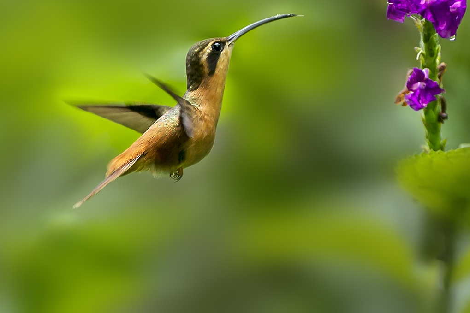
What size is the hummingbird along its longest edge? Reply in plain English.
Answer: Around 95 mm, longest side.
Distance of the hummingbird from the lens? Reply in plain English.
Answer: Depth: 225 mm.
